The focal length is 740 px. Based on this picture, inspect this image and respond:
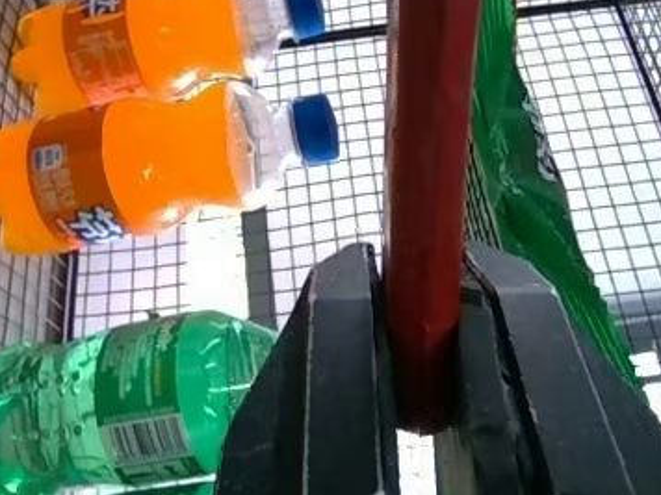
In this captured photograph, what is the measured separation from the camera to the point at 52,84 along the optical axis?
37.5 cm

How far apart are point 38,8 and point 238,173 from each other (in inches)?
7.28

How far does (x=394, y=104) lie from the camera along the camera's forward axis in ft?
0.218

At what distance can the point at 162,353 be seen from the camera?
26.7 centimetres

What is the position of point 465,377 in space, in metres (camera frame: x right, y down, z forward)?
(0.013, 0.012, 0.070)

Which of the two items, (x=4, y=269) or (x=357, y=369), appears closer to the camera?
(x=357, y=369)

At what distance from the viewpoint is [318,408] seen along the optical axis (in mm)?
66

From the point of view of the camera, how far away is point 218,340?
27.6cm

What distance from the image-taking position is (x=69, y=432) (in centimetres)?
26.7

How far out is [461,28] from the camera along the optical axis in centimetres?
6.3

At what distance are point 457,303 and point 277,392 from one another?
2.0 cm

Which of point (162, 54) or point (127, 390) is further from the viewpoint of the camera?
point (162, 54)

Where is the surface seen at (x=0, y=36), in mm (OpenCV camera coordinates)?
(-169, -109, 368)

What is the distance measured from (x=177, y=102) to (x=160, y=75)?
0.198 ft

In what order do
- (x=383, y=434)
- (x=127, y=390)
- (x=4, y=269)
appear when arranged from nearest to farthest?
(x=383, y=434)
(x=127, y=390)
(x=4, y=269)

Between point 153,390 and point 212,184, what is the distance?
98 millimetres

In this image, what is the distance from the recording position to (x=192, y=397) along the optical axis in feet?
0.855

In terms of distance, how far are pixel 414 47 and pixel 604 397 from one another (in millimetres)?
36

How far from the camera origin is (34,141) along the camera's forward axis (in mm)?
321

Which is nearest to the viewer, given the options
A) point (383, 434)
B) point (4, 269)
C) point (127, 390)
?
point (383, 434)

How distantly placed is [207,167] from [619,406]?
26.7cm

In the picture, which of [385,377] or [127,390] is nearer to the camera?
[385,377]

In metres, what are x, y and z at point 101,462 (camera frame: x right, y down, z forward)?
(-0.082, 0.077, 0.267)
